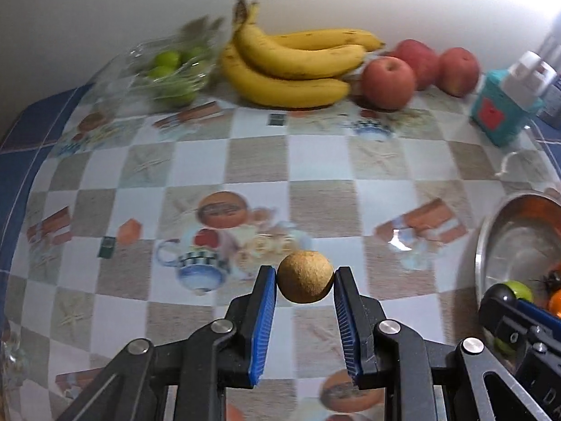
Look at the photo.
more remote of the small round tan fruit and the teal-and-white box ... The teal-and-white box
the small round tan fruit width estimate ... 2.4 cm
